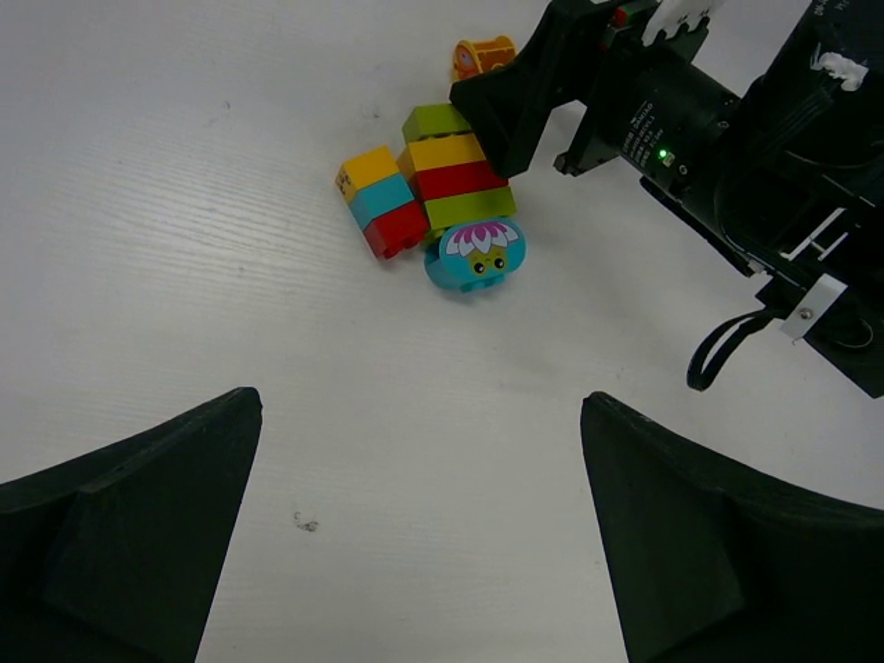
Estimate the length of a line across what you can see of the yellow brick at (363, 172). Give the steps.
Actual size ~ 3.9 cm
Edges: (339, 187), (392, 155)
Apparent size = sqrt((392 - 339)**2 + (187 - 155)**2) = 62 px
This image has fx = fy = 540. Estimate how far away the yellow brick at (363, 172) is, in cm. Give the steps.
Depth = focal length * actual size / apparent size = 540 * 3.9 / 62 = 34.0 cm
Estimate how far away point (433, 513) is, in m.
0.358
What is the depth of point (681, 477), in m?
0.087
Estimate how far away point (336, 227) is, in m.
0.352
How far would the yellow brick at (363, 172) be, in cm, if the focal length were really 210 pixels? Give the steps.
Depth = focal length * actual size / apparent size = 210 * 3.9 / 62 = 13.2 cm
